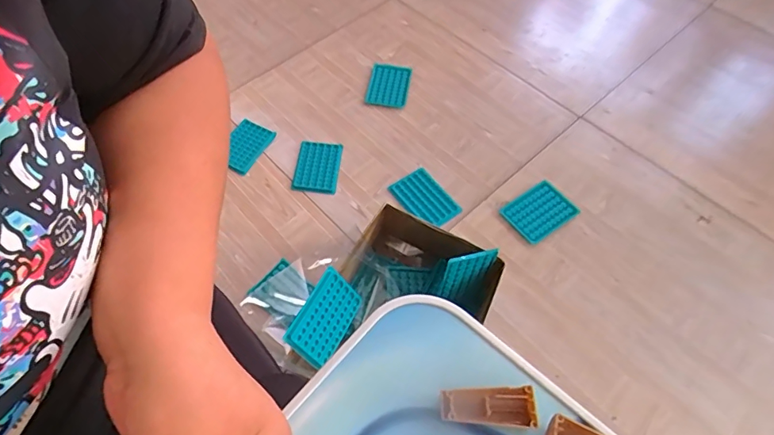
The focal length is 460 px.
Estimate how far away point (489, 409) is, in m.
0.24
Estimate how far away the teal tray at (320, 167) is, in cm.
96.1
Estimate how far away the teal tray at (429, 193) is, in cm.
92.2
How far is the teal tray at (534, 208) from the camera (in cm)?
92.5
